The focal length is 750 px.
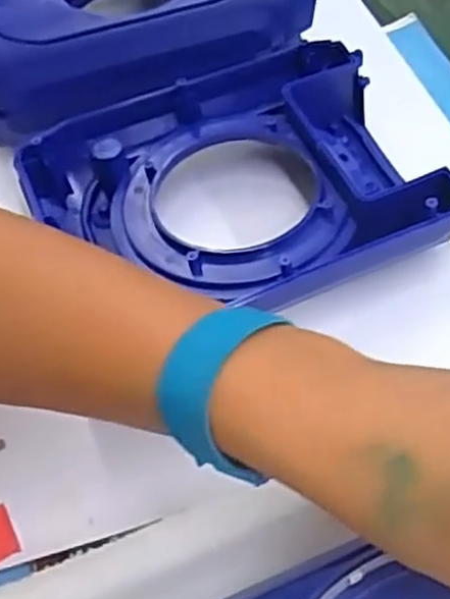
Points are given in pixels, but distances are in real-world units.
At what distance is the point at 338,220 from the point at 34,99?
0.21 m

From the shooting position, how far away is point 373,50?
0.59m

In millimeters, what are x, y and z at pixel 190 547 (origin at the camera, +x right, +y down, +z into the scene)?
(-13, 101, 315)

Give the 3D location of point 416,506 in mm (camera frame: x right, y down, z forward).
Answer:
(56, 61, 217)

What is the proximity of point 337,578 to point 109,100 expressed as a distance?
319mm

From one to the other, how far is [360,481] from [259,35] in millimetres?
348

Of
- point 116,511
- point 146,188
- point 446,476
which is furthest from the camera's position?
point 146,188

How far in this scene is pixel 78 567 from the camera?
0.31 m

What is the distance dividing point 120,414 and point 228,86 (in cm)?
26.9

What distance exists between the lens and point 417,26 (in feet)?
1.85

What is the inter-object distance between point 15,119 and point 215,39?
137 millimetres

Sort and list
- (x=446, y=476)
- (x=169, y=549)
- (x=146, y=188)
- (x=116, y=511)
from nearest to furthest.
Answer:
(x=446, y=476) → (x=169, y=549) → (x=116, y=511) → (x=146, y=188)

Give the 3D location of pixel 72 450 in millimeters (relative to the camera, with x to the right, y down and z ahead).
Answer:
(-75, 76, 398)

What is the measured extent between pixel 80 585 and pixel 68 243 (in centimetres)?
13.5

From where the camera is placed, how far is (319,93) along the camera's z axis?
47.4 centimetres

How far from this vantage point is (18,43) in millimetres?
461

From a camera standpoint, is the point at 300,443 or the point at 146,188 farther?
the point at 146,188

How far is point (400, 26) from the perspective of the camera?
1.861 feet

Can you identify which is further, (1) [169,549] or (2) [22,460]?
(2) [22,460]

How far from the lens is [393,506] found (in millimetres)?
220

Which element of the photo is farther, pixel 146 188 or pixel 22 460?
pixel 146 188

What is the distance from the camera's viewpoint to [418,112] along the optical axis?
2.086 ft

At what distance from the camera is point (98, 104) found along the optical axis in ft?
1.55
